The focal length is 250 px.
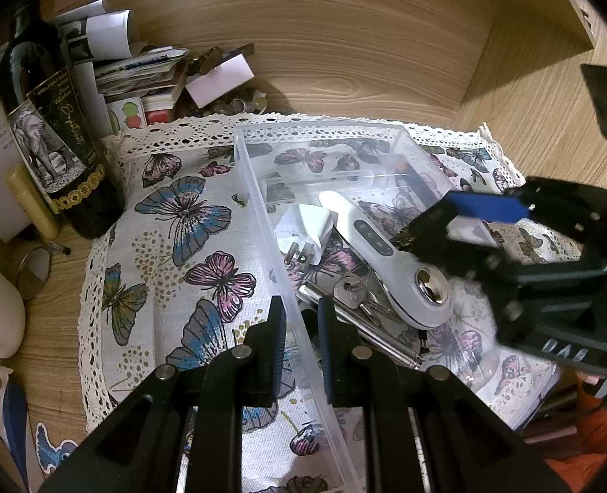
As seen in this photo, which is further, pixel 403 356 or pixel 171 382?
pixel 403 356

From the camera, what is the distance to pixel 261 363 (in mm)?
75

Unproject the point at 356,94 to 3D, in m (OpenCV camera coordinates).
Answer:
(0.086, -0.246, 0.350)

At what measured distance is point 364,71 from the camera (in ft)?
1.038

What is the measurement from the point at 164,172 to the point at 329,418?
256 mm

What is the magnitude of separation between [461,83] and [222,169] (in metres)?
0.478

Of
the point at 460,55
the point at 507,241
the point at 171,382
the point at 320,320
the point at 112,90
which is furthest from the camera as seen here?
the point at 460,55

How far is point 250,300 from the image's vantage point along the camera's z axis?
0.576 ft

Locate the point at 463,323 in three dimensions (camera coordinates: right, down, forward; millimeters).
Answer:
(142, 70, 185)

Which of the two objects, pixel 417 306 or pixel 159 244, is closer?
pixel 417 306

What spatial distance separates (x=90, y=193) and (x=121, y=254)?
64 mm

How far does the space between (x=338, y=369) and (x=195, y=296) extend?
132 mm

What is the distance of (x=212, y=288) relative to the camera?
0.176 meters

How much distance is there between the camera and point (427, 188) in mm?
209

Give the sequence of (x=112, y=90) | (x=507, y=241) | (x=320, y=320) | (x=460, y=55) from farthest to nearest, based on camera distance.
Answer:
(x=460, y=55) > (x=507, y=241) > (x=112, y=90) > (x=320, y=320)

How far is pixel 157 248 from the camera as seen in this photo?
0.188 metres

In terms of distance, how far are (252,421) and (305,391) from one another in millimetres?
40

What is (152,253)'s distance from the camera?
0.185 m

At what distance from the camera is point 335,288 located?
188 mm

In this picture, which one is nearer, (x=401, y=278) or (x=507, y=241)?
(x=401, y=278)

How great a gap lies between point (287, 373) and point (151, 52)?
32.8cm

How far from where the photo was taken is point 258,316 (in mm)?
170

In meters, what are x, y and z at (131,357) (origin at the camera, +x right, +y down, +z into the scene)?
(-0.120, 0.078, 0.133)
